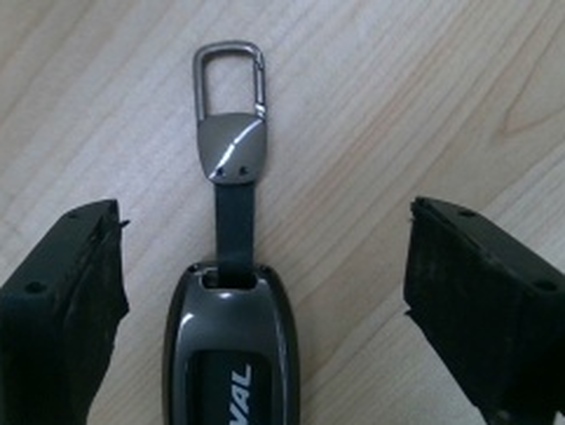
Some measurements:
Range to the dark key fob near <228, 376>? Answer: 153 millimetres
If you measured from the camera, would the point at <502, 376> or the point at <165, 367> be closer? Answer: the point at <502, 376>
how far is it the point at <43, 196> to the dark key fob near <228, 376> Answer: 83 millimetres
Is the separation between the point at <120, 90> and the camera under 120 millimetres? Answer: nope
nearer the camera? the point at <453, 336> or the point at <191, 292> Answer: the point at <453, 336>
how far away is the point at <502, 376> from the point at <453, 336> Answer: 14 millimetres
